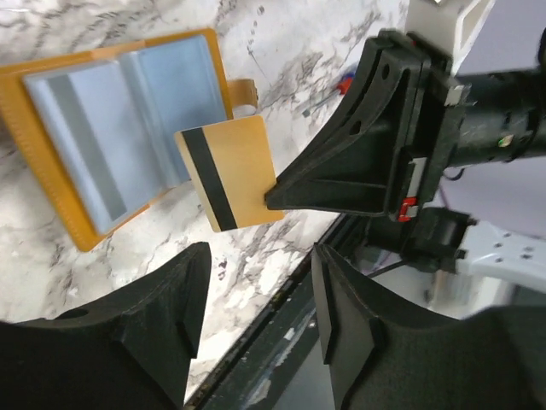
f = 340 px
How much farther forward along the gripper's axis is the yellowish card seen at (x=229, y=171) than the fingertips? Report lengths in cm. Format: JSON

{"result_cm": 7.5}

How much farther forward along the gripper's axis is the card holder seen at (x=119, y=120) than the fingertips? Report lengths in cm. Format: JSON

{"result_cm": 9.4}

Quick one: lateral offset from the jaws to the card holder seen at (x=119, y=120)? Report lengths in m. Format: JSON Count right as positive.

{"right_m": -0.090}

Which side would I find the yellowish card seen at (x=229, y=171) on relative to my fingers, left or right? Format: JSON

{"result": "left"}

